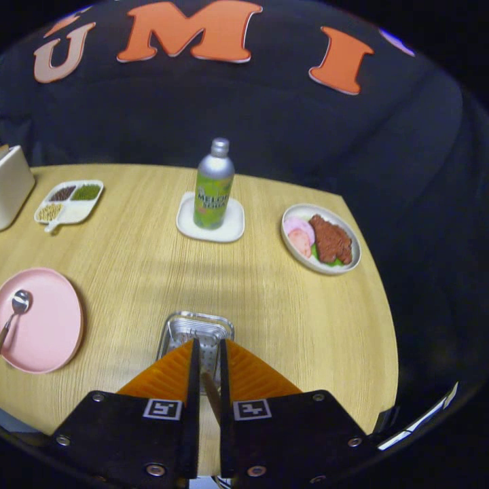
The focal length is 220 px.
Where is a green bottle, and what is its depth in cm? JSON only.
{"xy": [214, 187], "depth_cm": 34.2}
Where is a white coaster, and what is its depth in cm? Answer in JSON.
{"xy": [211, 233], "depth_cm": 42.9}
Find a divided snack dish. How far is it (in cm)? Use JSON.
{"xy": [71, 201], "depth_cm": 43.8}
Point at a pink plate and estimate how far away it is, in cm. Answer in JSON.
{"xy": [50, 333], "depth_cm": 26.4}
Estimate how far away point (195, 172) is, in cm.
58.3
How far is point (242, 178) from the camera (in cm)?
57.4
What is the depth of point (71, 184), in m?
0.49
